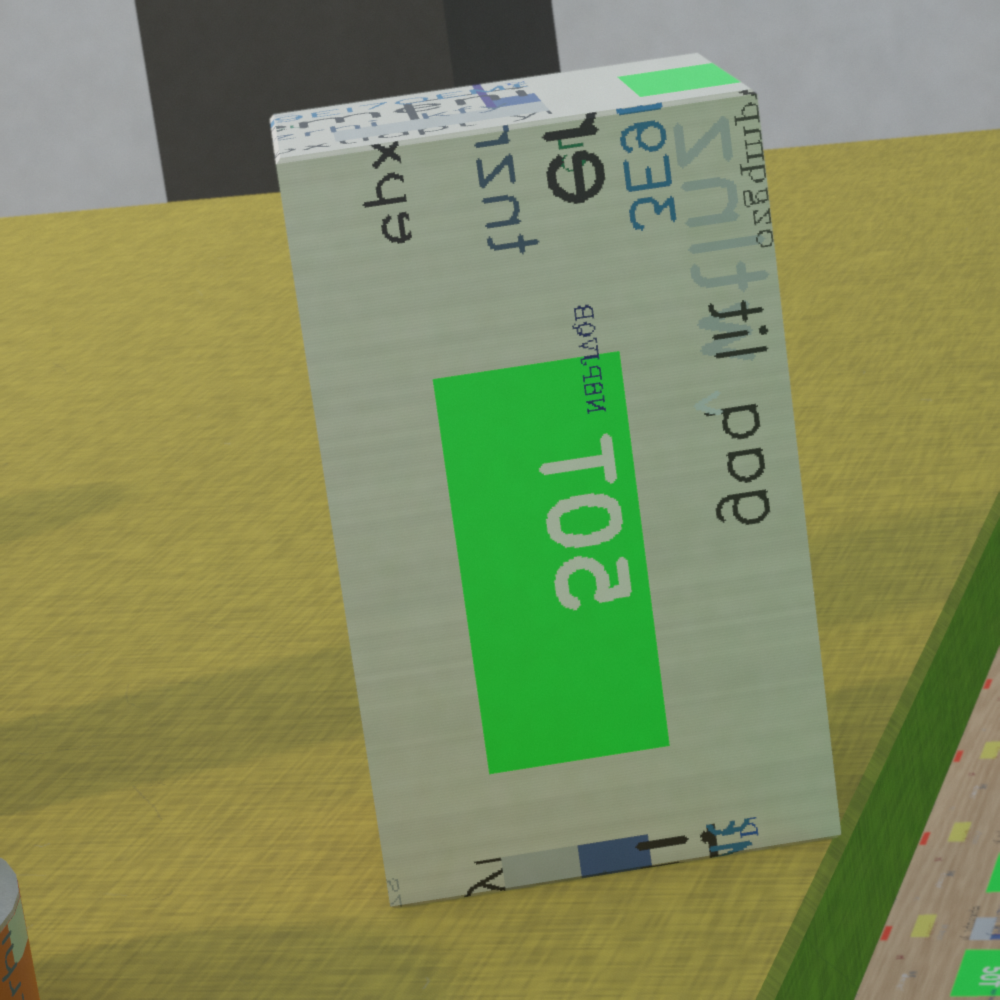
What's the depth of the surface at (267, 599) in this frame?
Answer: 73.9 cm
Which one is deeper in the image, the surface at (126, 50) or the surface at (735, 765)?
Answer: the surface at (126, 50)
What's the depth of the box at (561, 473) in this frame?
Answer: 52.1 cm
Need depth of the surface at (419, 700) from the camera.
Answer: 52.8 cm
